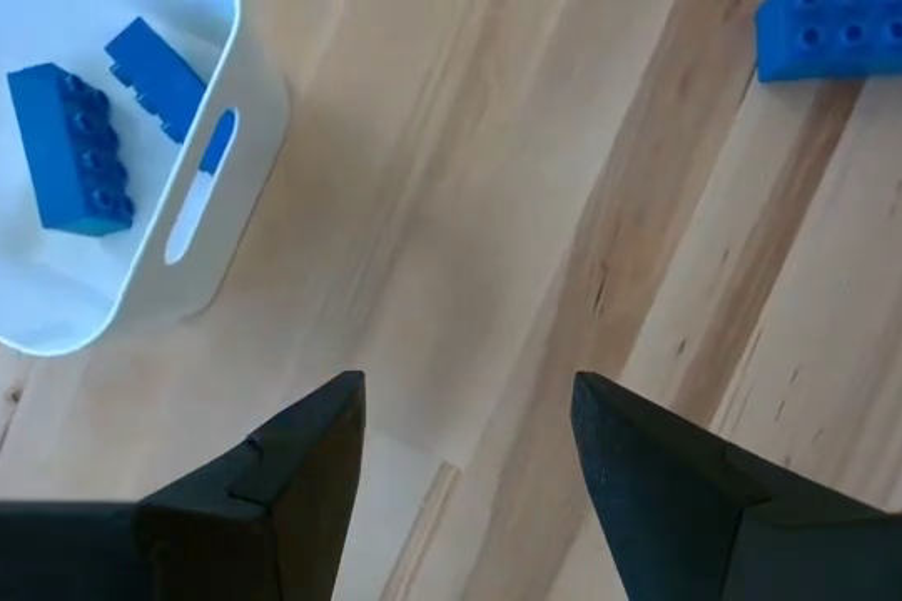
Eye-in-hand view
In gripper terms, how much left/right and up/down until the tool tip points at the small blue studded plastic brick at pixel (62, 107)? Reply in plain English.
=> Shift 6.1 inches to the left and 2.2 inches up.
In which direction and by how much should the end effector translate sideways to align with the blue block at pixel (151, 69)? Reply in plain English.
=> From here, 4.7 inches to the left.
How much distance separates the camera from the blue block at pixel (151, 69)? Reply in plain English.
=> Close to 8.4 inches.
